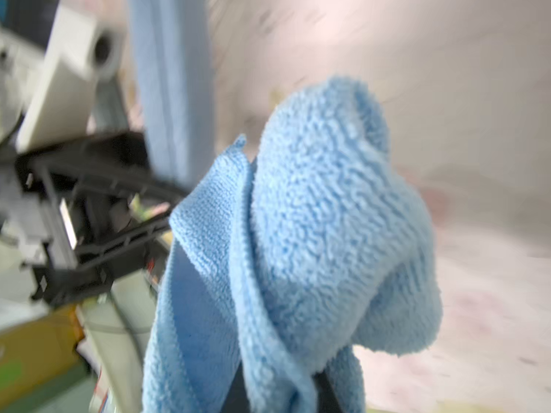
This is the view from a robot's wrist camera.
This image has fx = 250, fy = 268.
Input: Find the depth of the spot at (103, 210).
1. 6 inches
2. 3 inches
3. 13 inches
Output: 1
Input: Give me the direct distance from the spot at (320, 60) to the spot at (362, 56). A rough figure will do.
Output: 1 inch
Input: Of the spot at (46, 88) and the spot at (516, 254), is the latter farther from the camera?
1. No
2. Yes
Output: 1
Input: camera to the spot at (33, 35) distance pls
A rough figure will do.
Output: 5 inches
Input: Can you tell me whether the spot at (362, 56) or the spot at (243, 228) is closer to the camera?
1. the spot at (243, 228)
2. the spot at (362, 56)
Output: 1
Input: Give me the range from the camera to the spot at (320, 60).
1. 13 inches
2. 6 inches
3. 26 inches
Output: 2
Input: Based on this photo, what's the distance between the spot at (516, 254) and the spot at (46, 88)?
1. 10 inches
2. 6 inches
Output: 1
